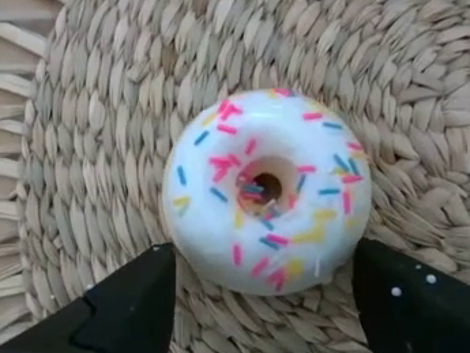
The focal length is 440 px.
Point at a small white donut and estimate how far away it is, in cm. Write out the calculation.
Location: (266, 183)
Edge pixels: (172, 154), (363, 232)
Size in the image = sqrt((363 - 172)^2 + (232 - 154)^2) = 206 px
Real size ≈ 4.5 cm
Distance from the camera = focal length * real size / size in the image = 440 * 4.5 / 206 = 9.6 cm
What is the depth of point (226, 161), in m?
0.095
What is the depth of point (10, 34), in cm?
13.6
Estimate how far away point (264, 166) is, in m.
0.097
